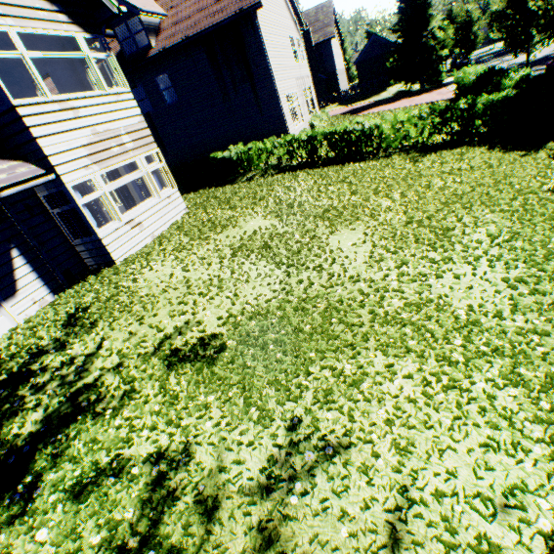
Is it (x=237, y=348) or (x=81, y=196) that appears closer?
(x=237, y=348)

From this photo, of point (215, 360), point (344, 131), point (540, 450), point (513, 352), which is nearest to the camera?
point (540, 450)

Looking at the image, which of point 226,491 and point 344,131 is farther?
point 344,131

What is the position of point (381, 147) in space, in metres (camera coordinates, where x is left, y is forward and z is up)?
(-4.67, 13.68, 5.82)

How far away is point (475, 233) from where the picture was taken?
6.70 m

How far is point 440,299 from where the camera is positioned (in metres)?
5.20

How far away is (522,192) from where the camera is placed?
25.6 feet

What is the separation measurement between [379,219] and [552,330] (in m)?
4.74

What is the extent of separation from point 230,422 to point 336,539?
1.71 meters

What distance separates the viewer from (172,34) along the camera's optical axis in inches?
684

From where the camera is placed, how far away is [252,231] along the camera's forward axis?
9.42m

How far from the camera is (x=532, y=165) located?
30.0 feet

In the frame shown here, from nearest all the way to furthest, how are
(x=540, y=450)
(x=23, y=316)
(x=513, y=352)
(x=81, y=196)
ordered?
(x=540, y=450), (x=513, y=352), (x=23, y=316), (x=81, y=196)

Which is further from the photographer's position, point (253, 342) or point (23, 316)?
point (23, 316)

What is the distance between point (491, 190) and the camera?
8.31m

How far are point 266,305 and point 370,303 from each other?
6.39ft

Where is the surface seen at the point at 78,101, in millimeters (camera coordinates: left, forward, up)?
(5534, 8658, 4926)

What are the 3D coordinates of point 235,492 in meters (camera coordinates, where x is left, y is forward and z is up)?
(0.43, 3.34, -2.24)

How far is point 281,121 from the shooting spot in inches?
705

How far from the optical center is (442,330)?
15.1 feet

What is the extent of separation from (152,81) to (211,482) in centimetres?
2176

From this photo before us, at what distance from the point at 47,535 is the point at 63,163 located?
8002 mm

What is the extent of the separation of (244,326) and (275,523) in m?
2.91
